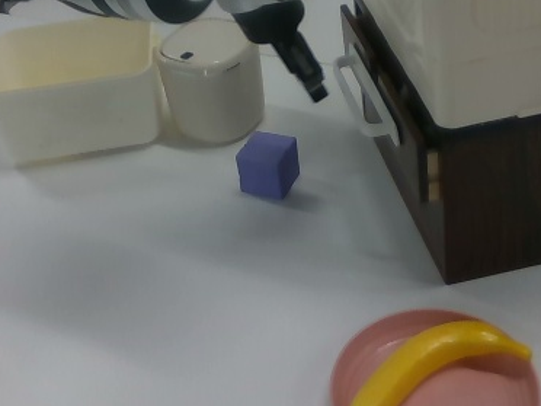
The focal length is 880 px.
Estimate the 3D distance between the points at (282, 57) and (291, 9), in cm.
6.8
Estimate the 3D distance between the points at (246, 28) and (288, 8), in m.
0.050
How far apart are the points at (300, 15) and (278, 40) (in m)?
0.036
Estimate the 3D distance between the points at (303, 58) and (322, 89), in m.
0.088
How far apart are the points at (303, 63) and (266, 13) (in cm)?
7.2
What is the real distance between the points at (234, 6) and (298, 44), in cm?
8.9
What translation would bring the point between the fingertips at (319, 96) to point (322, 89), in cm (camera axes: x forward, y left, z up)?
-2.2, -0.2, 0.8
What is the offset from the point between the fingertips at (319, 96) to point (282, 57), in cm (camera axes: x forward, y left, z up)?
-7.4, 4.5, 4.3
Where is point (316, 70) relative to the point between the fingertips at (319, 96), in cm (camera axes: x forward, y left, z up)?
-10.1, 0.9, 2.7
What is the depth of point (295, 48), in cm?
96.1
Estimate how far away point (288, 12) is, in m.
0.937
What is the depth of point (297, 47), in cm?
96.1
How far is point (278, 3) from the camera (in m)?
0.924
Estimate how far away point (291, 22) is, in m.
0.943
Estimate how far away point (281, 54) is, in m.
0.982
